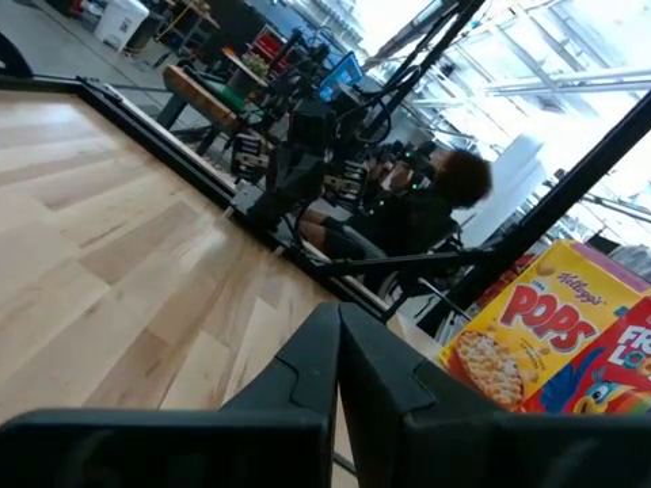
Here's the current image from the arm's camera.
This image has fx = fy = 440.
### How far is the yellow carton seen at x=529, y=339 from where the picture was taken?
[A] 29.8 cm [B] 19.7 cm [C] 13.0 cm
[A] 29.8 cm

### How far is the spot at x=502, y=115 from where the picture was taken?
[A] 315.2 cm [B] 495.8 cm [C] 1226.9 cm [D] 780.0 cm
[B] 495.8 cm

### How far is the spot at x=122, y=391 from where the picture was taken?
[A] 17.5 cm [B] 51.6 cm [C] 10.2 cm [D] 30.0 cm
[D] 30.0 cm

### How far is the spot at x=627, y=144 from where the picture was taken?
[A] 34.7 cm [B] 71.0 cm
[B] 71.0 cm

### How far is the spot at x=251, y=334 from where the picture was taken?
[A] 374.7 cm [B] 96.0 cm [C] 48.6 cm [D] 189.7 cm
[C] 48.6 cm

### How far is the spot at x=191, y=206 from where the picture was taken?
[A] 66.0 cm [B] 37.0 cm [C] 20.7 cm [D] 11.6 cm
[A] 66.0 cm

